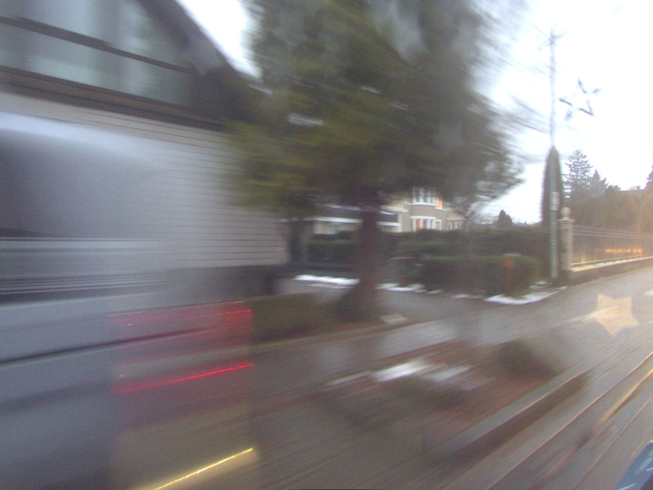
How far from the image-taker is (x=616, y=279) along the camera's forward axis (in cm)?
1495

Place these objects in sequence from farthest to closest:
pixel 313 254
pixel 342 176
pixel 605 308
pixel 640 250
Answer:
pixel 640 250, pixel 313 254, pixel 605 308, pixel 342 176

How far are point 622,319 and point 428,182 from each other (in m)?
5.20

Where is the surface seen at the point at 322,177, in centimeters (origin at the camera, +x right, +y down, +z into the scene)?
(-6, -86, 533)

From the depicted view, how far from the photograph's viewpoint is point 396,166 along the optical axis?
5323mm

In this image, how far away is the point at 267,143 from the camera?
5.51 metres

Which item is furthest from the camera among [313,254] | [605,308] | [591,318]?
[313,254]

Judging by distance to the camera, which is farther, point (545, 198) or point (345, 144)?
point (545, 198)

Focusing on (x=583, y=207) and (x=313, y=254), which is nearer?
(x=313, y=254)

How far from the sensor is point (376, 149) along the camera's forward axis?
513 centimetres

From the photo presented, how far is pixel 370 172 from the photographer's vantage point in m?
5.05

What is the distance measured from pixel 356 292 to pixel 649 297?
9003 mm

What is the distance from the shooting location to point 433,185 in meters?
5.87

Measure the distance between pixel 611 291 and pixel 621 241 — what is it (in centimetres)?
1020

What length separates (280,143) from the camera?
5754mm

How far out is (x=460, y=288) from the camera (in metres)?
11.3

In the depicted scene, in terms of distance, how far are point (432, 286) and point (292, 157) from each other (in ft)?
25.3

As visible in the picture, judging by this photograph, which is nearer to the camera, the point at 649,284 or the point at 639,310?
the point at 639,310

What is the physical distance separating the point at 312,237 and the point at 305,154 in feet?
50.3

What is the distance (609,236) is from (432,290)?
463 inches

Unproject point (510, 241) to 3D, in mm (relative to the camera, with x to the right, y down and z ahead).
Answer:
(6758, -121, 14676)

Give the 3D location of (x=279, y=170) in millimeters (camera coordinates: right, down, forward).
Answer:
(-625, -952, 5387)

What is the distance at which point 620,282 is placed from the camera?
14.2 meters
